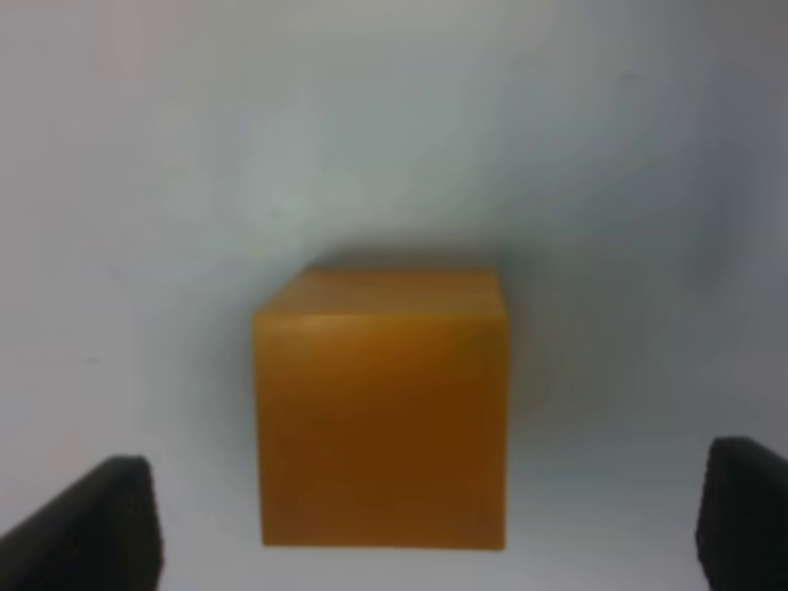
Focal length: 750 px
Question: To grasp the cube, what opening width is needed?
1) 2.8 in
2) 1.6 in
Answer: 2) 1.6 in

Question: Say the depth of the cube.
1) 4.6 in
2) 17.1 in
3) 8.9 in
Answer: 1) 4.6 in

